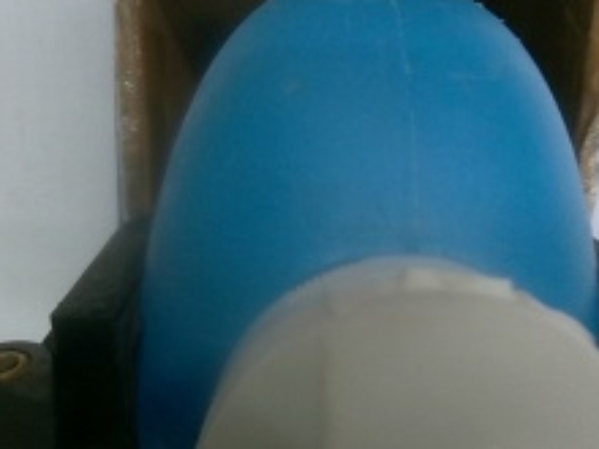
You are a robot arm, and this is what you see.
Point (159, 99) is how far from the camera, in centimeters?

13.5 cm.

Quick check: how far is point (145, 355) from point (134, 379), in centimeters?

0.4 cm.

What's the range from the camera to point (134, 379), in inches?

3.5 in.

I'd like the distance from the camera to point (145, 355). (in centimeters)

8.7 cm.

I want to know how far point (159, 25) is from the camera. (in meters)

0.133 m.

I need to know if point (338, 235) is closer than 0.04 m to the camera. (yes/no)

No.

